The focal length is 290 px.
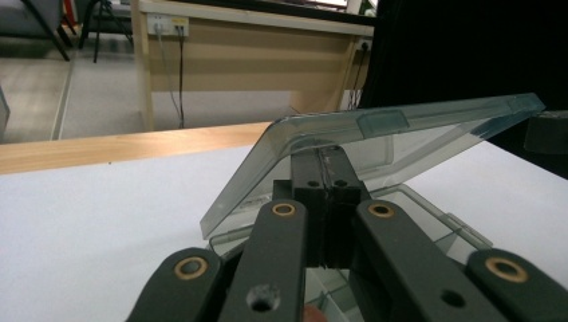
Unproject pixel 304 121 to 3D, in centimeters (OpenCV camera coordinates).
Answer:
(0.7, -1.3, 9.2)

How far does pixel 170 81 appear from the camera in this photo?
4.736ft

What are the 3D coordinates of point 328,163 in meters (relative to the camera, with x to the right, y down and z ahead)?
(0.014, 0.001, 0.090)

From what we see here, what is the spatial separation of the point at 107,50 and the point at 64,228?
3.655m

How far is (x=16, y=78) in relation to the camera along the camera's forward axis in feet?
7.186

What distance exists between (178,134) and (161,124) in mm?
1561

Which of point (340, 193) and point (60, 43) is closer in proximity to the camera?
point (340, 193)

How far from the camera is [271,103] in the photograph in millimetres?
2425

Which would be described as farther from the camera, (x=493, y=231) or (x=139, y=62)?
(x=139, y=62)

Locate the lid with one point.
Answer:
(375, 145)

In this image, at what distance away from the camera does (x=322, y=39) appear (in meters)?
1.674

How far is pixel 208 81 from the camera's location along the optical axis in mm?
1533

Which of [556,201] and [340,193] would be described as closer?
[340,193]

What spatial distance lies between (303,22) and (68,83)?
6.330 ft

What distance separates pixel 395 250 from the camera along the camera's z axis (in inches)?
2.25

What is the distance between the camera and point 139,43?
4.519 feet

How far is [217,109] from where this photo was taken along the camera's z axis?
7.133 feet

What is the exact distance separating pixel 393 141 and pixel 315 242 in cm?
7.8
